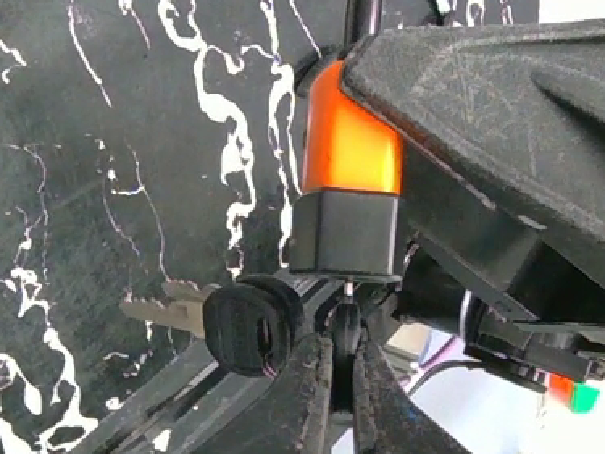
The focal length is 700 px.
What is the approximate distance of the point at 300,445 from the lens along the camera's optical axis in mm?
87

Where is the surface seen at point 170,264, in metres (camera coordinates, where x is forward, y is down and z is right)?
(0.329, 0.018, -0.061)

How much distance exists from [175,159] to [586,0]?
1.492 feet

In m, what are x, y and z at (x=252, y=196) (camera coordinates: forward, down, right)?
(0.364, -0.015, -0.025)

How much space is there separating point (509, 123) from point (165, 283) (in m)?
0.226

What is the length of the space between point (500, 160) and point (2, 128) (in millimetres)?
188

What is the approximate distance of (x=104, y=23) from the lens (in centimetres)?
27.5

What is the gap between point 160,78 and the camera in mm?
301

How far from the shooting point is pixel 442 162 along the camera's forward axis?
131 mm

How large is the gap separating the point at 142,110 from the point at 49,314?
0.091 m

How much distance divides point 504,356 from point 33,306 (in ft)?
0.922

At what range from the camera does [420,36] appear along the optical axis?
130 mm

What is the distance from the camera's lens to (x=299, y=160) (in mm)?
388

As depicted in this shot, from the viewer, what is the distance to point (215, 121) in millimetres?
331

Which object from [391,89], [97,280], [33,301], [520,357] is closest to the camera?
[391,89]

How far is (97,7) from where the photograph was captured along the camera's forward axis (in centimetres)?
27.1

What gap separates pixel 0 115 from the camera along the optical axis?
0.822ft

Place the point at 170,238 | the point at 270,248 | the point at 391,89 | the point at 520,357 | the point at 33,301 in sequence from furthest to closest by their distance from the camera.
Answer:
the point at 520,357 > the point at 270,248 > the point at 170,238 > the point at 33,301 > the point at 391,89

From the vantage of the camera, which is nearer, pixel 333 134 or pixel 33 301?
pixel 333 134

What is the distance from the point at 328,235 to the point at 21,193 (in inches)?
6.78

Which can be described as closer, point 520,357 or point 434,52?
point 434,52

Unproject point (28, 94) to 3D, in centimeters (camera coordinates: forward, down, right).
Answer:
(25.7, -4.6, -9.7)

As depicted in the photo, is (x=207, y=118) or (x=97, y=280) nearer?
(x=97, y=280)
